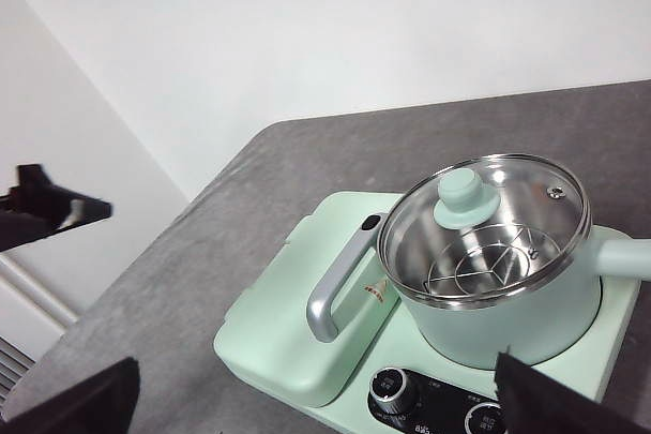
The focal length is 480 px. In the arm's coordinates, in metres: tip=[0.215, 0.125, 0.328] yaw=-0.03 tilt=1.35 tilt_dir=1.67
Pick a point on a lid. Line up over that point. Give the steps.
Lid: pixel (484, 215)
Spot straight below the gripper: below the picture
Gap right in the picture: about 0.066 m
Gap up in the picture: about 0.216 m
Picture right, in the arm's axes = (cos(yaw), sin(yaw)) = (cos(-0.03), sin(-0.03)) = (1.000, -0.030)
Picture up, in the arm's axes = (-sin(yaw), cos(yaw)) = (0.030, 1.000)
Move = gap right * picture right + gap up * picture up = 0.066 * (1.000, -0.030) + 0.216 * (0.030, 1.000) = (0.072, 0.214) m
New position = tip + move = (0.215, 0.125) + (0.072, 0.214) = (0.287, 0.339) m
Distance to move = sqrt(0.072^2 + 0.214^2) = 0.226 m
Lined up already (within 0.02 m)? 0.226 >= 0.02, so no
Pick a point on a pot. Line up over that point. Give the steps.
Pot: pixel (480, 332)
Spot straight below the gripper: below the picture
Gap right in the picture: about 0.032 m
Gap up in the picture: about 0.168 m
Picture right, in the arm's axes = (cos(yaw), sin(yaw)) = (cos(-0.03), sin(-0.03)) = (1.000, -0.030)
Picture up, in the arm's axes = (-sin(yaw), cos(yaw)) = (0.030, 1.000)
Move = gap right * picture right + gap up * picture up = 0.032 * (1.000, -0.030) + 0.168 * (0.030, 1.000) = (0.037, 0.167) m
New position = tip + move = (0.215, 0.125) + (0.037, 0.167) = (0.252, 0.292) m
Distance to move = sqrt(0.037^2 + 0.167^2) = 0.171 m
Lined up already (within 0.02 m)? 0.171 >= 0.02, so no
